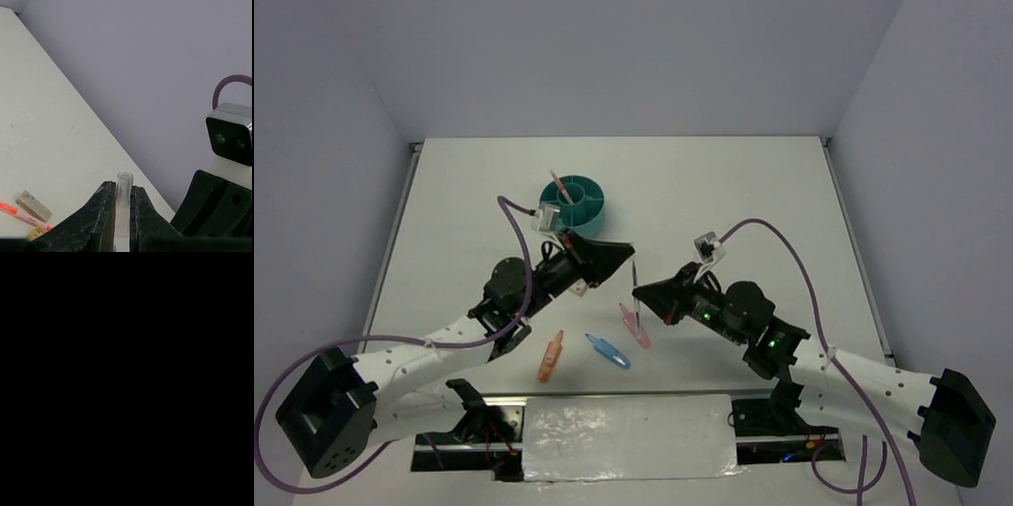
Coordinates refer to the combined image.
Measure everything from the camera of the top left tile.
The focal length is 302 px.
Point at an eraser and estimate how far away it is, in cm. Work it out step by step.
Pixel: (34, 204)
Edges: (18, 194), (48, 220)
Size in pixels = sqrt((48 - 18)**2 + (220 - 194)**2) = 40 px
Physical size ~ 5.6 cm
Distance from the camera = focal length * physical size / size in pixels = 302 * 5.6 / 40 = 42.3 cm
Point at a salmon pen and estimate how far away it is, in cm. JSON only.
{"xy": [16, 212], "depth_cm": 41.0}
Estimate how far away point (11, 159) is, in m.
0.465
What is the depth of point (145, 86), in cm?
73.0
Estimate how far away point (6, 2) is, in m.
0.735
